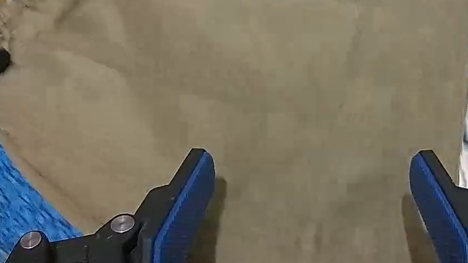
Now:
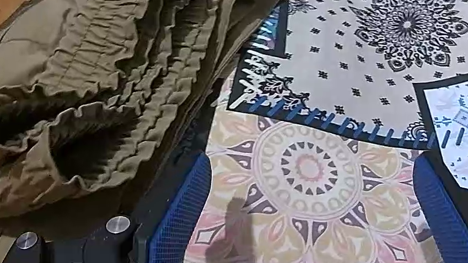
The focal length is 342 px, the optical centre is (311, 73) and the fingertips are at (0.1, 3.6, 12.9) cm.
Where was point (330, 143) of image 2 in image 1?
[463, 151]
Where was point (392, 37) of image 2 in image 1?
out of view
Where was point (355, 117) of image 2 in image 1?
out of view
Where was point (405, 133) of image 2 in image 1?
out of view
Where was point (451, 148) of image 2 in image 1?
out of view
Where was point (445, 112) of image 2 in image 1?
out of view
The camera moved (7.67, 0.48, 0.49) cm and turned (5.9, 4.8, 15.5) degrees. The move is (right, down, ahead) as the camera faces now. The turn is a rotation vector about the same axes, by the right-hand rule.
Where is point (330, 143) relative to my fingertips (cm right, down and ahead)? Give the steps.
Match in image 1: (463, 151)
Lens distortion: too large to triangulate
Depth ≈ 18.2 cm
Right of the camera = (x - centre x) · depth / focal length = (330 - 311) · 18.2 / 342 = 1.0 cm
Down from the camera = (y - centre y) · depth / focal length = (143 - 73) · 18.2 / 342 = 3.7 cm
From the fingertips = (right, down, depth) - fingertips = (1.0, 3.7, 18.2) - (0.1, 3.6, 12.9) = (0.9, 0.1, 5.3) cm
Between the fingers? no
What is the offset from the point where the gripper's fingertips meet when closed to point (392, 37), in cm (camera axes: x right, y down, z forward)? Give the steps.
Match in image 1: out of view, so can't triangulate
Depth ≈ 28.4 cm
Right of the camera ≈ 6.9 cm
Down from the camera ≈ -3.0 cm
From the fingertips = (right, down, depth) - fingertips = (6.9, -3.0, 28.4) - (0.1, 3.6, 12.9) = (6.8, -6.6, 15.5) cm
Between the fingers? no
